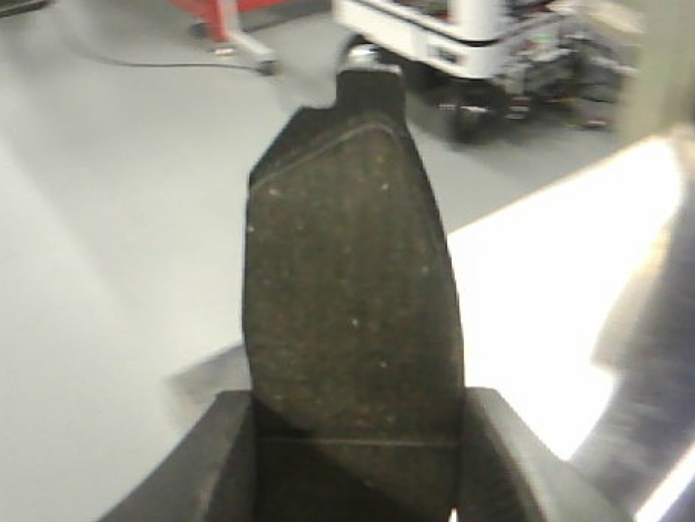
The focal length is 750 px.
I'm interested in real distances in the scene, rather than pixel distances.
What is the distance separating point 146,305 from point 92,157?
817 mm

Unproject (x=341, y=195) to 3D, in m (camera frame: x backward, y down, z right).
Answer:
(-0.117, -0.010, -0.001)

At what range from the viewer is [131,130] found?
2.560m

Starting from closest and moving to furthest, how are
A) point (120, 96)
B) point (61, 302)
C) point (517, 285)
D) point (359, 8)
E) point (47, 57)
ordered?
1. point (517, 285)
2. point (61, 302)
3. point (359, 8)
4. point (120, 96)
5. point (47, 57)

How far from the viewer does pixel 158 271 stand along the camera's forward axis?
75.39 inches

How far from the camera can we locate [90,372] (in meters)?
1.637

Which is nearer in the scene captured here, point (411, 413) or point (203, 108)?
point (411, 413)

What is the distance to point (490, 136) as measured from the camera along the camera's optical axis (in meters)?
2.413

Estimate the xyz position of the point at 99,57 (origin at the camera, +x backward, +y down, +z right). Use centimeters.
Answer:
(-311.3, -84.0, -101.8)

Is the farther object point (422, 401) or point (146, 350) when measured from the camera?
point (146, 350)

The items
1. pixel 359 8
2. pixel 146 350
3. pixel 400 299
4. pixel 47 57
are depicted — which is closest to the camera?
pixel 400 299

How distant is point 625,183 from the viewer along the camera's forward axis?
0.575 meters

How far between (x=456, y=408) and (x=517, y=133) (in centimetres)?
240.3

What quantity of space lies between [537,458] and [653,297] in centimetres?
40.1

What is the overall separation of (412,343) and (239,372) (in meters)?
0.345

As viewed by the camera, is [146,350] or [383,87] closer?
[383,87]

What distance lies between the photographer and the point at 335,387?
0.393 feet

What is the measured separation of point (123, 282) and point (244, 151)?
693 mm

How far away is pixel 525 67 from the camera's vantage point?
2.228m

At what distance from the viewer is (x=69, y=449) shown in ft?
4.815

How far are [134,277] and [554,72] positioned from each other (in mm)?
1386

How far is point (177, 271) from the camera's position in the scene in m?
1.911

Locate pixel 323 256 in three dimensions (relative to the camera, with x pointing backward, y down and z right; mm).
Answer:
(-119, -1, -4)
